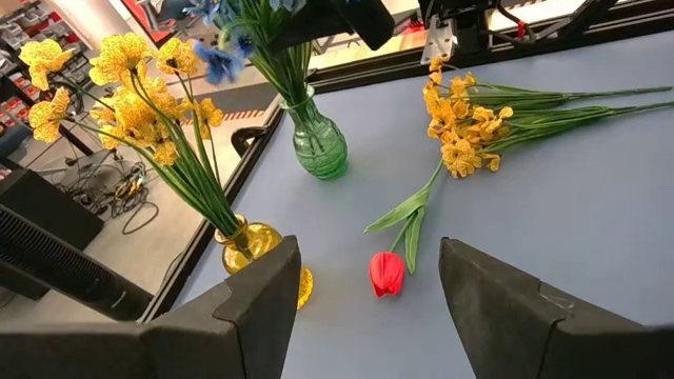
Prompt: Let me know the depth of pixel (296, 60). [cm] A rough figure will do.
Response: About 39cm.

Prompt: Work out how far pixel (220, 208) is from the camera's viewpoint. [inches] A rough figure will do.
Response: About 12in.

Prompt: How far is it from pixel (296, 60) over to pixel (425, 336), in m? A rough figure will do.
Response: About 0.32m.

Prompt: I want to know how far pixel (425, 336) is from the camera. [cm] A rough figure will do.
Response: About 31cm.

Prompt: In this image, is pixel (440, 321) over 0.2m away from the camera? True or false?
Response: True.

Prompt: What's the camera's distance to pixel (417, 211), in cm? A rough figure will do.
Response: About 39cm.

